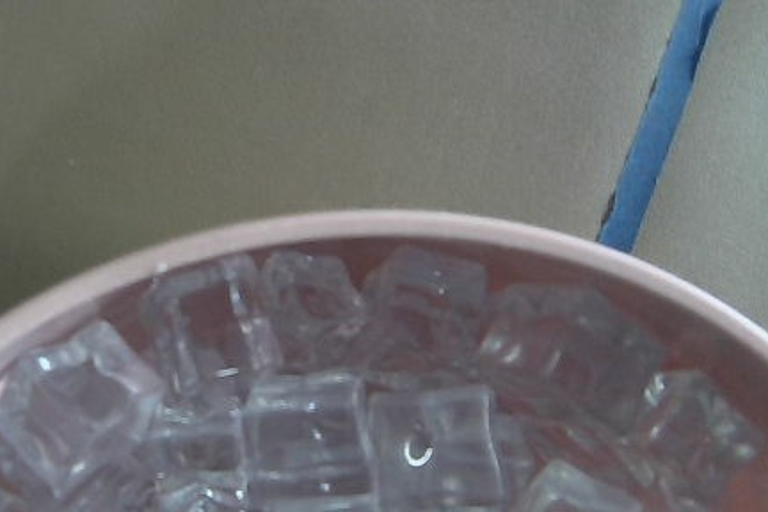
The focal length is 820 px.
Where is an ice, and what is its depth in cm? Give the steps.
Position in the image: (73, 404)
Edges: (18, 453), (132, 351)
Size in the image = √((132 − 18)² + (453 − 351)²) = 153 px
Real size ≈ 2.9 cm
Depth = focal length × real size ÷ size in the image = 820 × 2.9 ÷ 153 = 15.5 cm
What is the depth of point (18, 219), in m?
0.212
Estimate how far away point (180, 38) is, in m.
0.208
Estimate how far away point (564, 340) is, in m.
0.157
